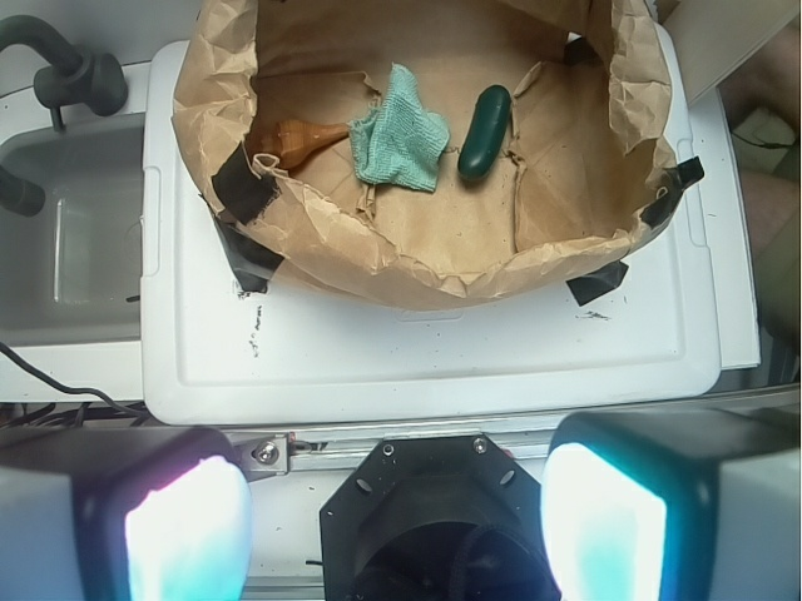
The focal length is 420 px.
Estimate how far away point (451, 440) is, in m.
0.267
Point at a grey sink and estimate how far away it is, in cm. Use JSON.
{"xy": [63, 238], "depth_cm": 35.1}
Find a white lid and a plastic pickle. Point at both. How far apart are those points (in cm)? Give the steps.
White lid: at (439, 351), depth ≈ 28.7 cm
Plastic pickle: at (486, 132), depth ≈ 27.7 cm
Difference across the image ≈ 15.3 cm
Depth difference = 28.7 - 27.7 = 1.0 cm
Total distance = sqrt(difference across the image^2 + depth difference^2) = sqrt(15.3^2 + 1.0^2) = 15.3 cm
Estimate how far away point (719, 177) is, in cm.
29.2
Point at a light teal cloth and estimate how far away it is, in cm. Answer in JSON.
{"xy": [402, 129], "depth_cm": 27.5}
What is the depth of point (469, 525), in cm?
19.5
